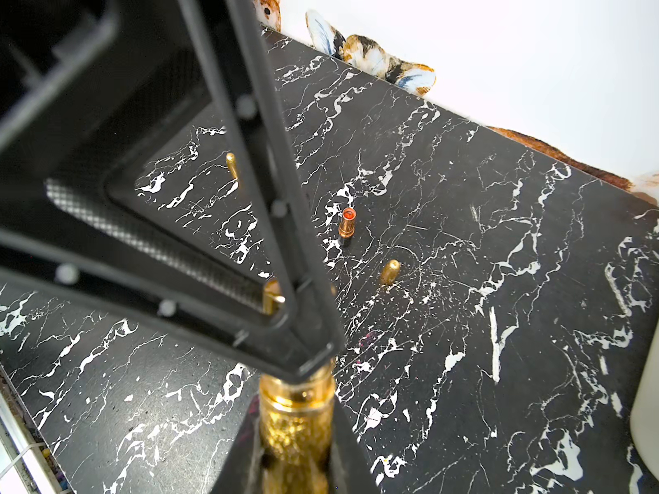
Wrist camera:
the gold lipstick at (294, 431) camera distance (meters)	0.064
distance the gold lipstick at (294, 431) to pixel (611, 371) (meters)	0.424
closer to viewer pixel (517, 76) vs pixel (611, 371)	pixel (611, 371)
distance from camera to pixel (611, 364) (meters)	0.340
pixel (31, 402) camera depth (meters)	0.287
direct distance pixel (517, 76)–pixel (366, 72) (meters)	0.241
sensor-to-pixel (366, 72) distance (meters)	0.542
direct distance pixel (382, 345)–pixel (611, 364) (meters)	0.247
